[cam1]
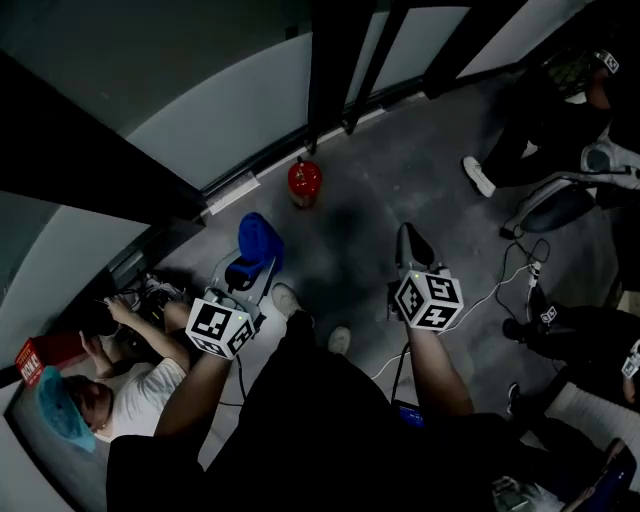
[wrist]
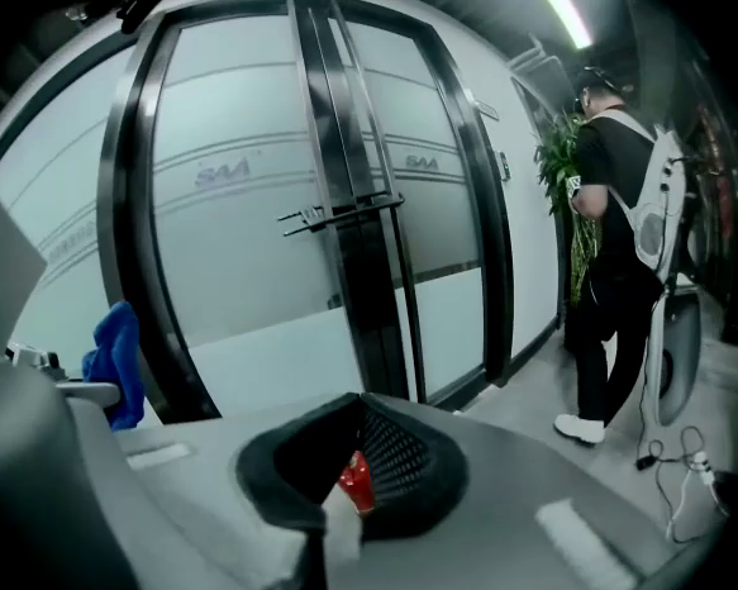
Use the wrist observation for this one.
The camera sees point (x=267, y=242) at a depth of 22.5 in.
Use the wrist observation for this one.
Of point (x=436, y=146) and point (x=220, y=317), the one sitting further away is point (x=436, y=146).
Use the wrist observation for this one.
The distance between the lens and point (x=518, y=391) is 41.2 in.
